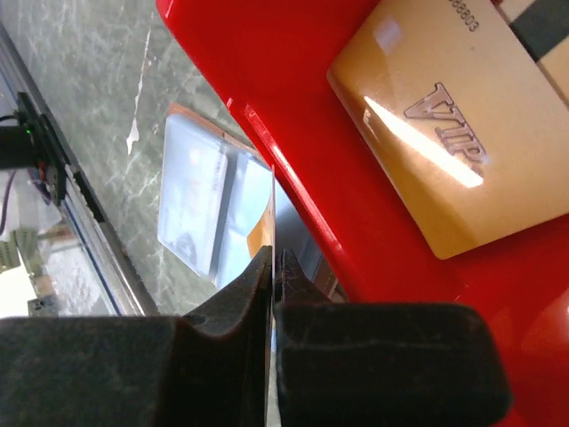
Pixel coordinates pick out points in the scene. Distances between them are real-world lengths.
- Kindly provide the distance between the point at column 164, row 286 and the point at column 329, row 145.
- 0.236 m.
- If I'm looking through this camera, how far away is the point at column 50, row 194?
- 0.519 m.
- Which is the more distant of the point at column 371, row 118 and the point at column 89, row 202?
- The point at column 89, row 202.
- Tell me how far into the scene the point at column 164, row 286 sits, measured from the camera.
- 0.310 m.
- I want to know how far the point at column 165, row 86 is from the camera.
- 0.248 m.
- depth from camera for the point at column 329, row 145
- 0.135 m.
